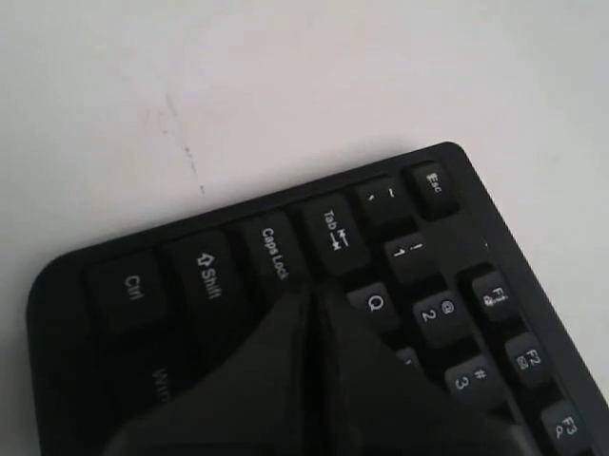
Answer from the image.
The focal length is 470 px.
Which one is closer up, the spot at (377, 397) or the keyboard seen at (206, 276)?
The spot at (377, 397)
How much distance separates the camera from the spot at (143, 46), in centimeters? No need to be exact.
17 centimeters
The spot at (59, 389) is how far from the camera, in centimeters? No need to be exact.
11 centimeters
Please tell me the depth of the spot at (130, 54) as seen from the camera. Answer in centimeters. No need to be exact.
17 centimeters
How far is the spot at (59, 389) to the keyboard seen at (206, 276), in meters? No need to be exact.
0.04 meters
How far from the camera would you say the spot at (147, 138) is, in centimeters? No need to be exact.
16 centimeters
